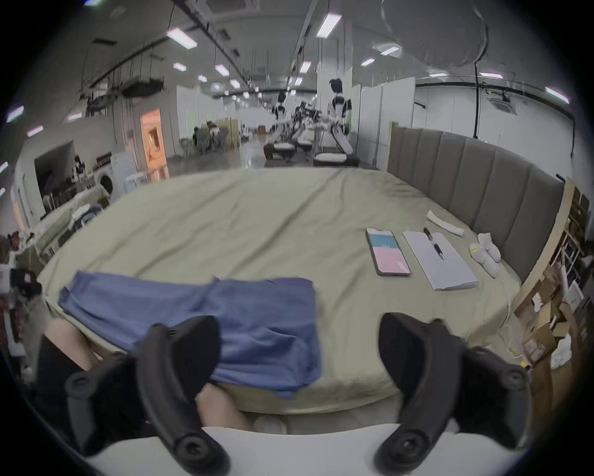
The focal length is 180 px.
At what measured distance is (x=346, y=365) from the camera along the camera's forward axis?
0.604ft

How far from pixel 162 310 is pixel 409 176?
1.201m

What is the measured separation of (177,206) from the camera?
588mm

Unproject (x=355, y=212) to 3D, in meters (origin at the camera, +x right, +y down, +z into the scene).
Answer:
(0.188, -0.081, 0.539)

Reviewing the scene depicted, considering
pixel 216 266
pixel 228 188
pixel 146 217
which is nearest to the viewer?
pixel 216 266

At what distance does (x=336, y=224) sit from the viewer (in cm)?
47.5

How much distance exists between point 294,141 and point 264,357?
5294mm

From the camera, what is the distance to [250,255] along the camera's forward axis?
0.359m

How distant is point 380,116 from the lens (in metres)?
2.657

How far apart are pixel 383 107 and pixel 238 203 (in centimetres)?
350.6

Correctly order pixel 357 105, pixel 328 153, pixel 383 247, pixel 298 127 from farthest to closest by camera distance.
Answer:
1. pixel 298 127
2. pixel 357 105
3. pixel 328 153
4. pixel 383 247

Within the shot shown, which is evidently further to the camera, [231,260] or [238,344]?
[231,260]

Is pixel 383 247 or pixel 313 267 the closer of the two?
pixel 313 267

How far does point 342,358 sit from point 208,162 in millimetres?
5608

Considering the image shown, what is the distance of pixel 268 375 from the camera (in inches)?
6.88

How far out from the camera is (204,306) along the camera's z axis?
250mm

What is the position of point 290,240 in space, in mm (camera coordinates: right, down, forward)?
(-14, 6, 408)

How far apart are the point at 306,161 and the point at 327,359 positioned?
394.8 cm

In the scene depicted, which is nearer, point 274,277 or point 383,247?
point 274,277

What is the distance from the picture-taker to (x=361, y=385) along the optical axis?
161 millimetres

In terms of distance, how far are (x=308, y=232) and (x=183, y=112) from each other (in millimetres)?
8333

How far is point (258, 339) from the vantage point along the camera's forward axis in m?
0.205

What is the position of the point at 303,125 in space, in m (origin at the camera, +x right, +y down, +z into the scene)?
(0.199, -3.278, 4.474)
